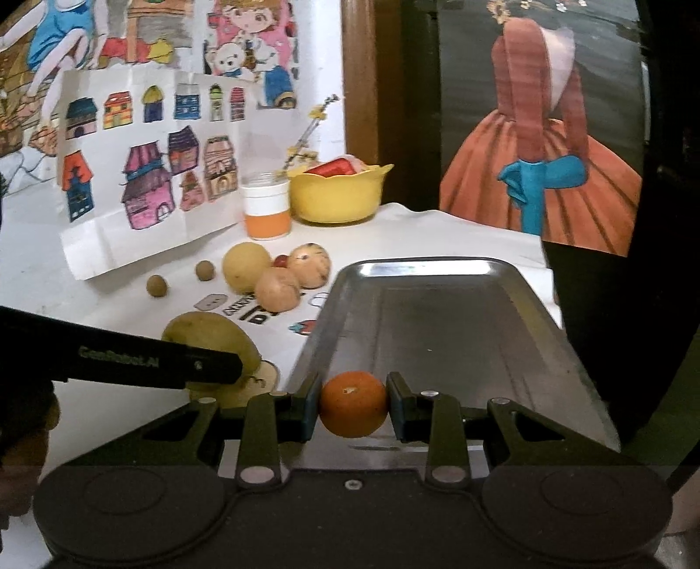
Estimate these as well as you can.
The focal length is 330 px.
The depth of the spot at pixel (350, 443) is 17.8 cm.
In camera coordinates, the spot at pixel (451, 72) has a depth of 68.3 cm.
Looking at the spot at pixel (470, 310) and the spot at pixel (289, 419), the one further back is the spot at pixel (470, 310).
Of the spot at pixel (354, 136) and the spot at pixel (572, 332), the more remote from the camera is the spot at pixel (572, 332).
The camera sees the spot at pixel (530, 365) at a depth of 21.8 cm.
The distance of the spot at pixel (572, 332) from the spot at pixel (350, 443) is about 98.9 cm.
The direct distance between the spot at pixel (451, 72) and the spot at pixel (289, 419) works out to 91.7 cm.
